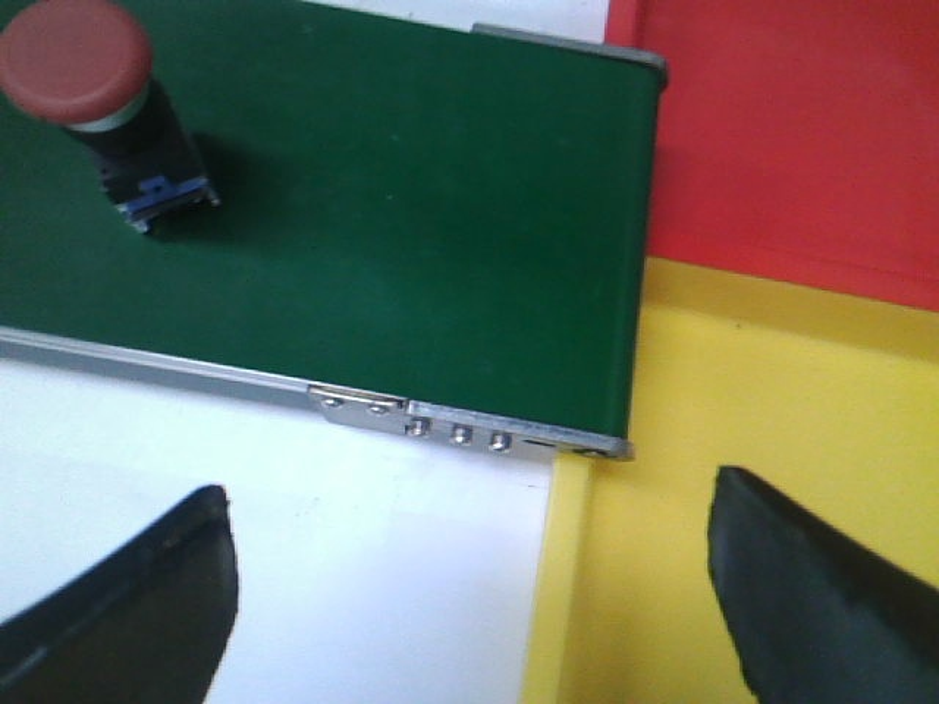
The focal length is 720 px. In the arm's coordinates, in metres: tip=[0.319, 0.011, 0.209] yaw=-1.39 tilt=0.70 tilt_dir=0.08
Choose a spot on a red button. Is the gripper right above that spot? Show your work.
Red button: pixel (77, 57)
Going straight down, the gripper lands at: (444, 565)
Error right in the picture: about -0.097 m
Error up in the picture: about 0.121 m
Picture right, in the arm's axes = (cos(yaw), sin(yaw)) = (cos(-1.39), sin(-1.39)) = (0.180, -0.984)
Picture up, in the arm's axes = (-sin(yaw), cos(yaw)) = (0.984, 0.180)
Move = error right * picture right + error up * picture up = -0.097 * (0.180, -0.984) + 0.121 * (0.984, 0.180) = (0.102, 0.117) m
Target = tip + move = (0.319, 0.011) + (0.102, 0.117) = (0.421, 0.128) m
Length of the move = sqrt(0.102^2 + 0.117^2) = 0.155 m
Lined up (within 0.02 m)? 0.155 >= 0.02, so no
